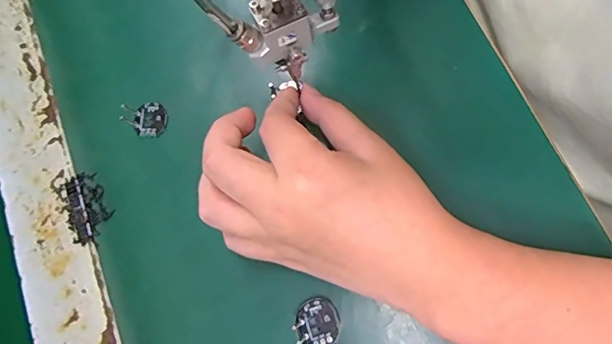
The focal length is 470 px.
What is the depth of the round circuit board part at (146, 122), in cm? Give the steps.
Endpoints: (119, 119), (168, 119)
Real size ≈ 3.3 cm
Size in the image = 168 - 119 = 49 px
Distance from the camera = focal length · real size / size in the image = 470 · 3.3 / 49 = 31.7 cm
